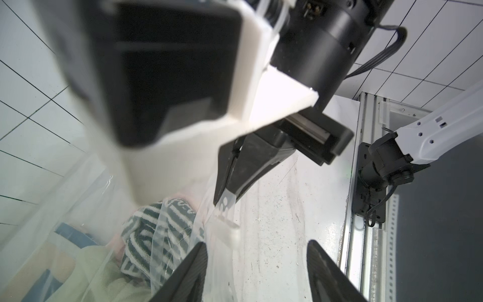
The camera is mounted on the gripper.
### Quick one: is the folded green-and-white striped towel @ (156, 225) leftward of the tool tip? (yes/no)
Yes.

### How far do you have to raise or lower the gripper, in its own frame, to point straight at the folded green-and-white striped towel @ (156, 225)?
22.2 cm down.

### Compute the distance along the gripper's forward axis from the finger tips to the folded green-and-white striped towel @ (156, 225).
Approx. 20.6 cm.

